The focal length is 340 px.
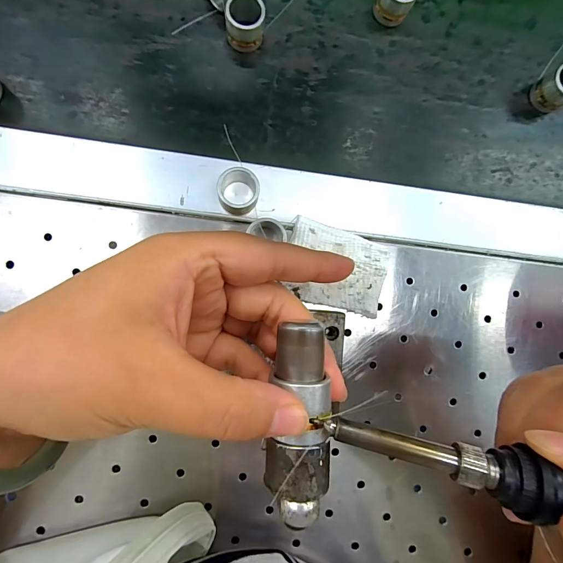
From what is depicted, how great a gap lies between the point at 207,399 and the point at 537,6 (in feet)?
1.196

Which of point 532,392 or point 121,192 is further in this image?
point 121,192

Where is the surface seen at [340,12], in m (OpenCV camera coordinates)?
(0.042, -0.193, 0.242)

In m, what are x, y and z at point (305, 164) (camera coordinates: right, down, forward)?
(0.016, -0.081, 0.235)

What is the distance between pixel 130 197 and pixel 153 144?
0.039 metres

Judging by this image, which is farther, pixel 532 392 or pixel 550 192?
pixel 550 192

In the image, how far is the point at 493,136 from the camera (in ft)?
0.837

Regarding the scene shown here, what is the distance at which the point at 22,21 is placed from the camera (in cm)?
21.4

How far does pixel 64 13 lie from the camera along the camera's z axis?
21.9 cm

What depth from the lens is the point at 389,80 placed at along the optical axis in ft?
0.804

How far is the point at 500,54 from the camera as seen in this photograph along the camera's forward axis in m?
0.257

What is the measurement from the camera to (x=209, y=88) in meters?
0.230

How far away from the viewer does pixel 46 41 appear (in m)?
0.216

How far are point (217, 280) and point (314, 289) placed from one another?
9.4 centimetres

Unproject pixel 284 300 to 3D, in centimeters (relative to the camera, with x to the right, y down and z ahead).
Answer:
(0.1, 0.9, 15.7)

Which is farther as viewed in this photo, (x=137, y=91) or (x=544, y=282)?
(x=544, y=282)

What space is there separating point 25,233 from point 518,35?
1.234ft

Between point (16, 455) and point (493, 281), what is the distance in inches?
11.23

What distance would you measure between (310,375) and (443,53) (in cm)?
25.7

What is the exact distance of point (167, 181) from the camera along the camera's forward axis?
219 millimetres

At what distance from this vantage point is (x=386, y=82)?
0.802 ft
